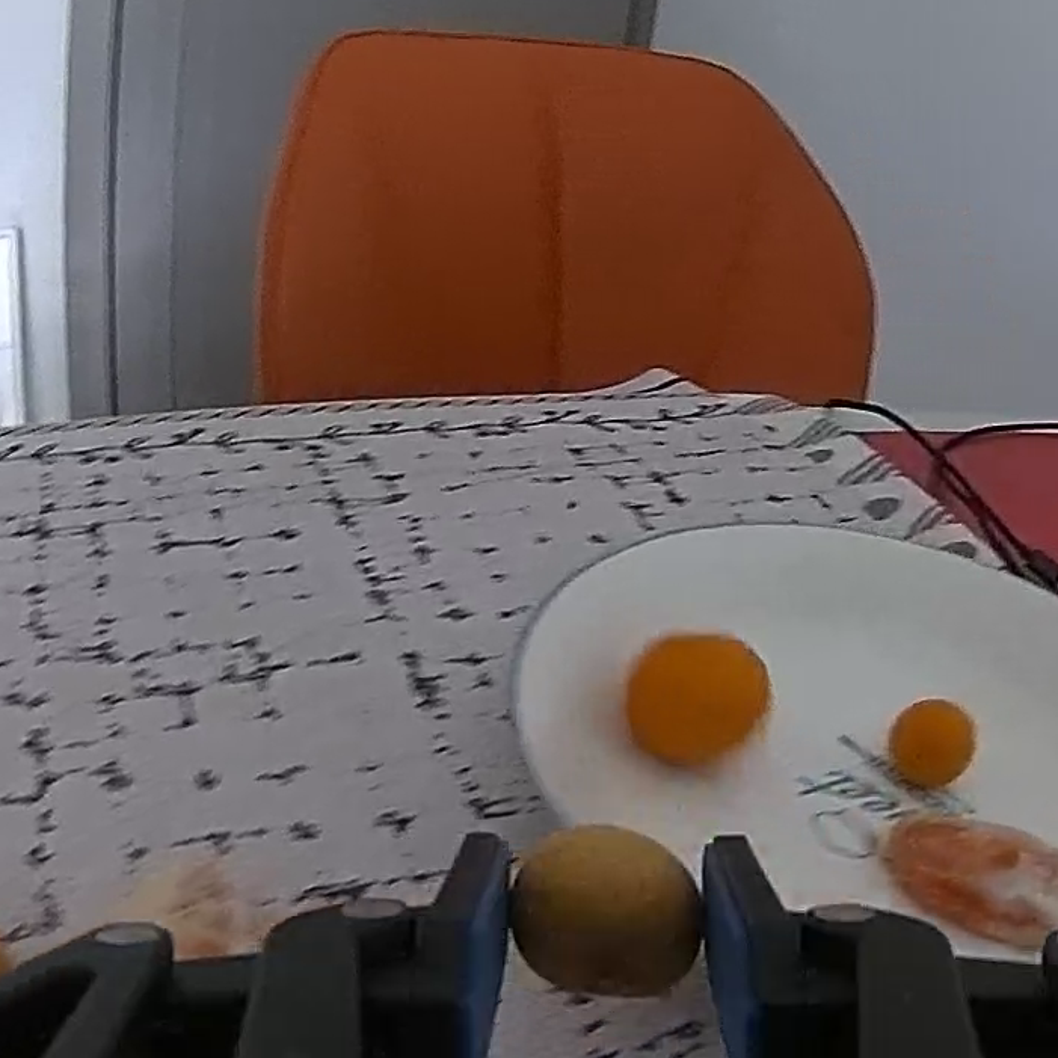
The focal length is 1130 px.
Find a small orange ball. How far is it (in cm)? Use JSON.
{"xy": [930, 744], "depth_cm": 30.1}
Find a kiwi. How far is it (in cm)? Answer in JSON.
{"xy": [605, 910], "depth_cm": 12.8}
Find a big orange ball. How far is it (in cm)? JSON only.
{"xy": [696, 699], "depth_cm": 28.7}
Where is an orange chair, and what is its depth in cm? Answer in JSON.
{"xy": [565, 224], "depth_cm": 78.1}
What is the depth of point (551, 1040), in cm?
22.4
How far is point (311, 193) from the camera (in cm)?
62.2
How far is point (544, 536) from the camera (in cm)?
40.3
